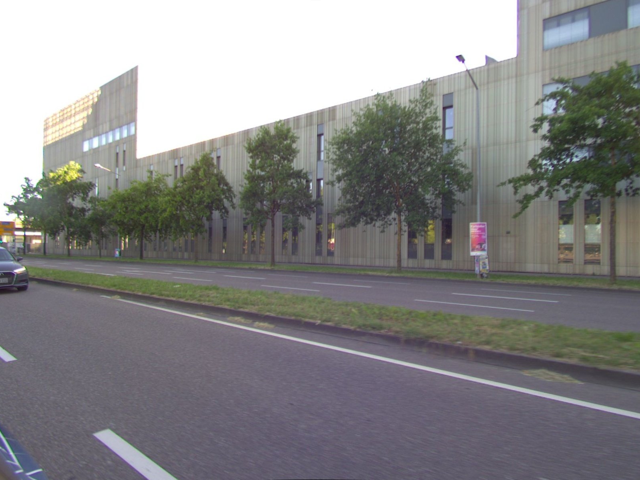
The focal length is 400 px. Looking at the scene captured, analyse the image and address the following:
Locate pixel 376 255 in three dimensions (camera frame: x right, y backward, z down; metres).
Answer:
(4.44, -31.56, 1.14)

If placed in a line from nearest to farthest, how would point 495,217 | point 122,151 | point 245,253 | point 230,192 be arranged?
point 495,217, point 230,192, point 245,253, point 122,151

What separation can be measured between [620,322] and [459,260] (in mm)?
20380

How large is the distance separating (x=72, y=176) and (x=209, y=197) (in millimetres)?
30374

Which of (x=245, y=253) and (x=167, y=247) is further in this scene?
(x=167, y=247)

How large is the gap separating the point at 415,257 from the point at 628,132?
15.5 meters

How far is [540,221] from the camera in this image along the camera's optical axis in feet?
79.7

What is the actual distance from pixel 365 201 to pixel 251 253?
67.7ft

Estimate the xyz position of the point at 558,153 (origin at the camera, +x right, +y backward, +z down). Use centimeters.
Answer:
(1118, -1876, -394)

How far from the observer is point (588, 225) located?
22.9 metres

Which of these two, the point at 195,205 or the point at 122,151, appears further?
the point at 122,151

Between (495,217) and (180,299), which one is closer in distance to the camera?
(180,299)

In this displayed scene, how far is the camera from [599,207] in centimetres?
2250

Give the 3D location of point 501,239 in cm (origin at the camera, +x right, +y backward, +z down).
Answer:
(1165, -2570, -4)

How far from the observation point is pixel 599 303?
1071 cm

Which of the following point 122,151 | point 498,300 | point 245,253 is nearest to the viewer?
point 498,300

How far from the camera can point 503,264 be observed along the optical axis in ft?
83.9

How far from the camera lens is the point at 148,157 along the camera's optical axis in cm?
5451

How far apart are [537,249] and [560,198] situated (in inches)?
125

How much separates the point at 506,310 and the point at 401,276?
12.2 metres

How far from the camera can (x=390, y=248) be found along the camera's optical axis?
30.8 m

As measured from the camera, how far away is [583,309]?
9253 millimetres

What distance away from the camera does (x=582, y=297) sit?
41.2 feet
